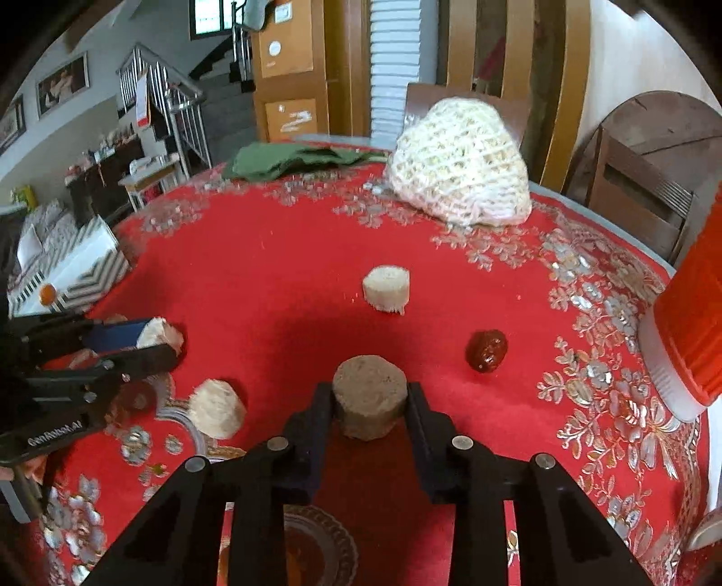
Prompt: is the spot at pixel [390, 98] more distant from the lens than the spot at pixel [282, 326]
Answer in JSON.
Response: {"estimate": true}

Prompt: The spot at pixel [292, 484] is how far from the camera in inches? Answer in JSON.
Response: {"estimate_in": 2.6}

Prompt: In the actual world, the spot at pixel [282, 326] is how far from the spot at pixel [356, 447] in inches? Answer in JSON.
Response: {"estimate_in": 3.5}

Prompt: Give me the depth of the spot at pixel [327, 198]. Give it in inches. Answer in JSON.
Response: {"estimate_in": 11.3}

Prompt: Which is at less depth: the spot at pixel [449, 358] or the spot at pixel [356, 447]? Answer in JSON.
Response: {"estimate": "spot at pixel [356, 447]"}

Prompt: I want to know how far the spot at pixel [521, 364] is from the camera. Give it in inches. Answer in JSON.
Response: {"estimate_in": 6.0}

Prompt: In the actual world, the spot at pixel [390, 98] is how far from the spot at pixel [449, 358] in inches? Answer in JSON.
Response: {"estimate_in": 38.5}

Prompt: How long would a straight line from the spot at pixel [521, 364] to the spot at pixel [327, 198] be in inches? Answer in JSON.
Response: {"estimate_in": 10.0}

